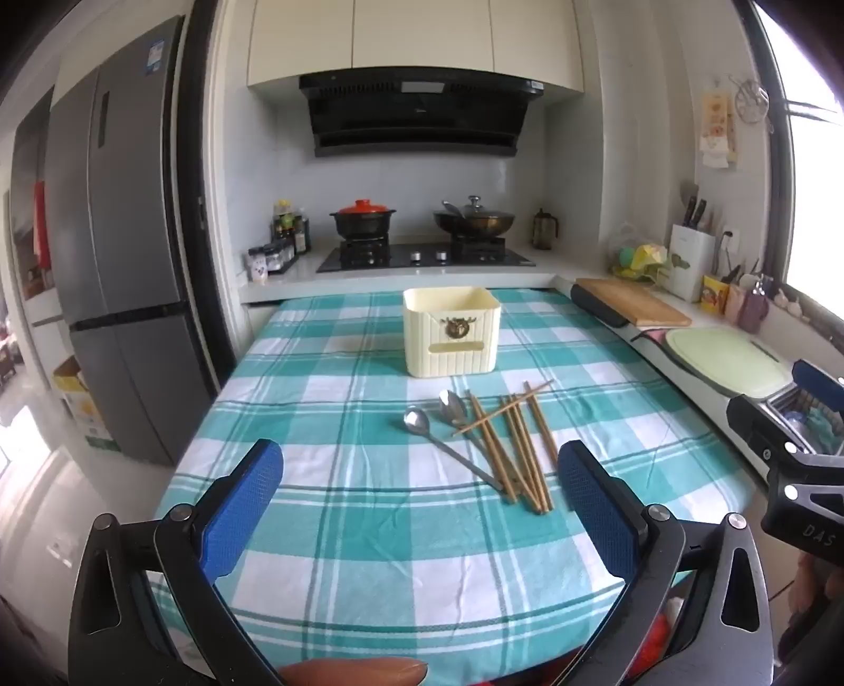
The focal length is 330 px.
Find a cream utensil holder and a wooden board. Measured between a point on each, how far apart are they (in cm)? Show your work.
Cream utensil holder: at (449, 325), depth ≈ 53.0 cm
Wooden board: at (628, 298), depth ≈ 73.8 cm
Offset in the image plane ≈ 52.1 cm
Depth offset = 73.8 - 53.0 = 20.8 cm
Total distance = sqrt(offset in the image plane^2 + depth offset^2) = sqrt(52.1^2 + 20.8^2) = 56.1 cm
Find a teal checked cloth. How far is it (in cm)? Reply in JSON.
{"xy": [379, 546], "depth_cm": 29.1}
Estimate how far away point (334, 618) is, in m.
0.21
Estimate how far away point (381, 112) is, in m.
1.03
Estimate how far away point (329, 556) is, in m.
0.27
